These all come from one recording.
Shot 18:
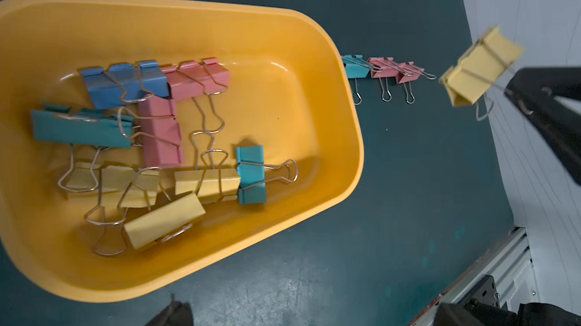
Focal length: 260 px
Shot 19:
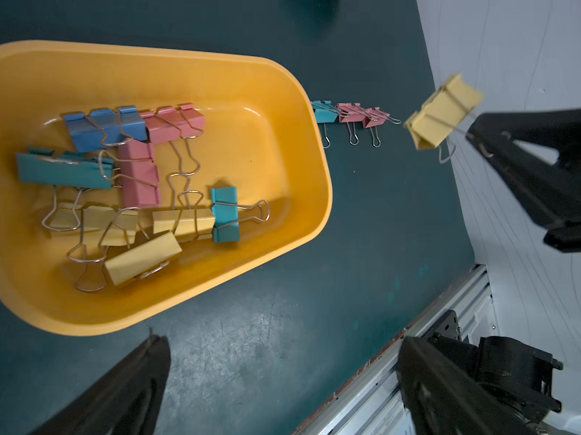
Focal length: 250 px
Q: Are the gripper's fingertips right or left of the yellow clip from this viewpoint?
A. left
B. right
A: A. left
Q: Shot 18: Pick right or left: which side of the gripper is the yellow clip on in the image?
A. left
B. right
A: B. right
